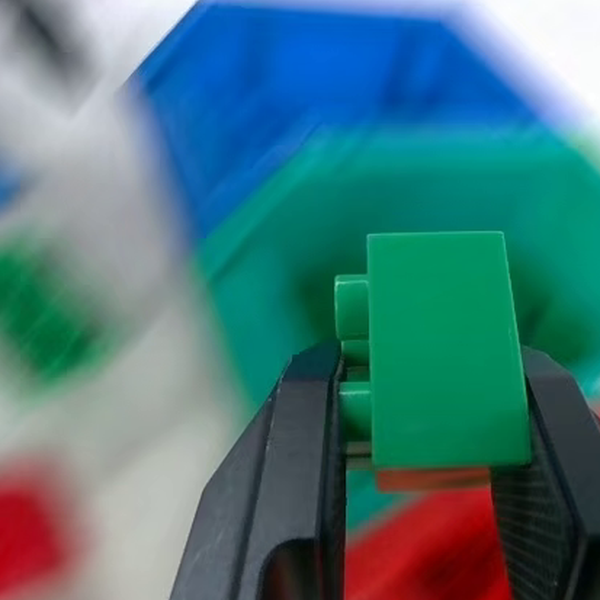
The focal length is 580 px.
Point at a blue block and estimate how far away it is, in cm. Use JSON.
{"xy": [252, 71], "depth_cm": 27.2}
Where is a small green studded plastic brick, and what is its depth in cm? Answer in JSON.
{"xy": [448, 401], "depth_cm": 7.2}
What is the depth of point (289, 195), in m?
0.18
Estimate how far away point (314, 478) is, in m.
0.06
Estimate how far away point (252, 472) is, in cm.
6.5
